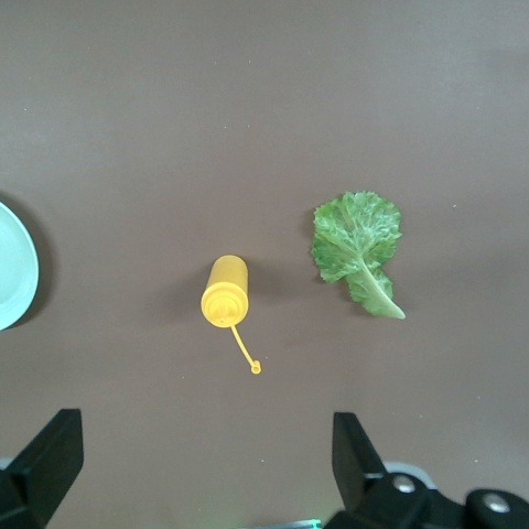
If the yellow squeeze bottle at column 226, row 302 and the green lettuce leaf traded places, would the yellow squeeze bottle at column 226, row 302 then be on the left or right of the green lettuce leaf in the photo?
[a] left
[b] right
[b]
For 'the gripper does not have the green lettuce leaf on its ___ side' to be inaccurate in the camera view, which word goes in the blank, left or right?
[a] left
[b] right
[b]
